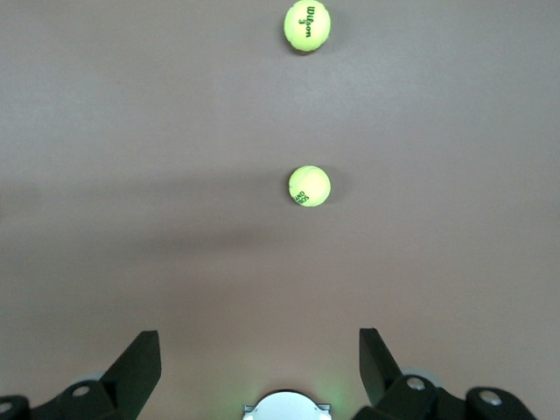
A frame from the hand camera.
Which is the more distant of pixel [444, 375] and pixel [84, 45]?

Pixel [444, 375]

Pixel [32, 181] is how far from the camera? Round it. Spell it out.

Sixty-one centimetres

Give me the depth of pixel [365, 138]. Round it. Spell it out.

Fifty-seven centimetres

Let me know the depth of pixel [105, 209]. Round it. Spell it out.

Sixty-two centimetres

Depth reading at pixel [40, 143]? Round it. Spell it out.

Fifty-nine centimetres

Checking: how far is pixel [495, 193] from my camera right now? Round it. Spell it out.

Fifty-nine centimetres

